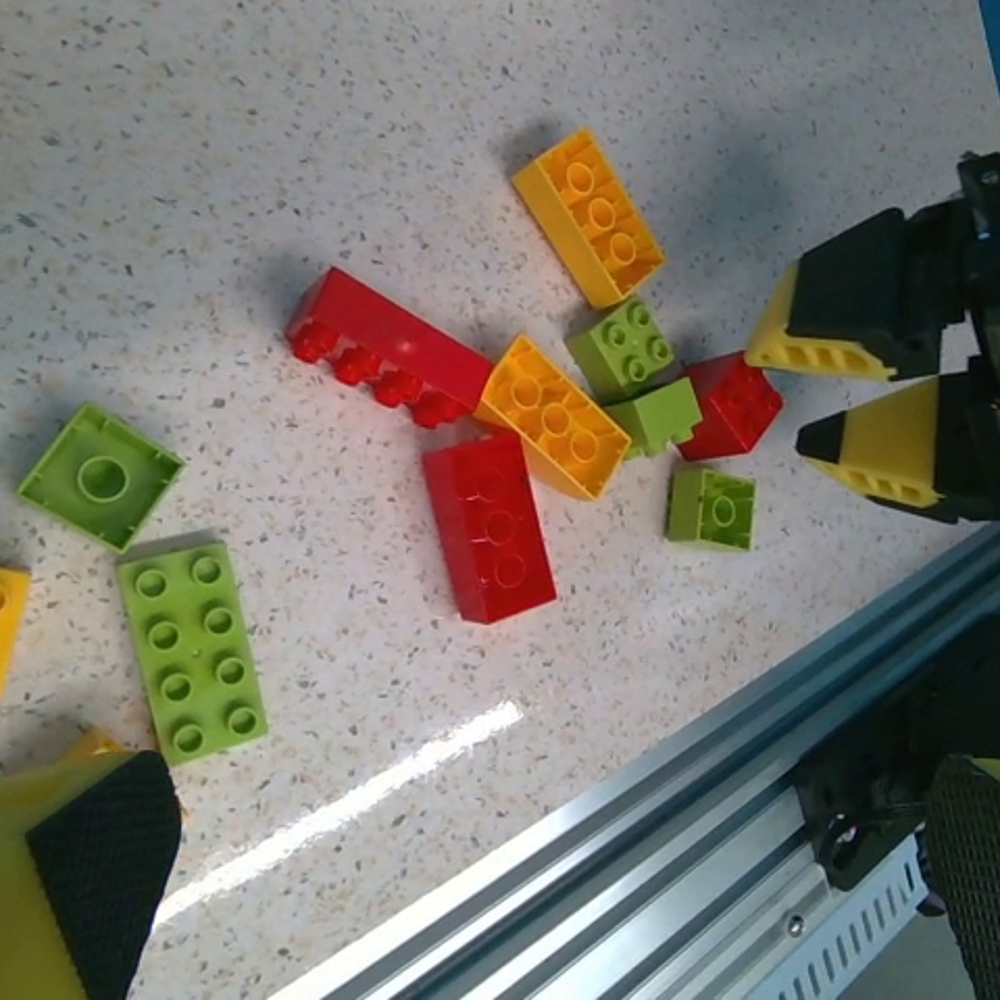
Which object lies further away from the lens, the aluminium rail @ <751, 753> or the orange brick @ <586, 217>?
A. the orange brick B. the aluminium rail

B

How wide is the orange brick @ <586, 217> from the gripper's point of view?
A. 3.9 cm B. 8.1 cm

A

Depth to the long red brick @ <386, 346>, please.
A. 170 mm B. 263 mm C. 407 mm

B

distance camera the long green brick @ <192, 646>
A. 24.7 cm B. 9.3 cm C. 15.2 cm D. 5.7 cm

A

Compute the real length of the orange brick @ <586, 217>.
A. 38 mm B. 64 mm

B

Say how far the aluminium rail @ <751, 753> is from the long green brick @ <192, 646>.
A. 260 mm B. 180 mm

A

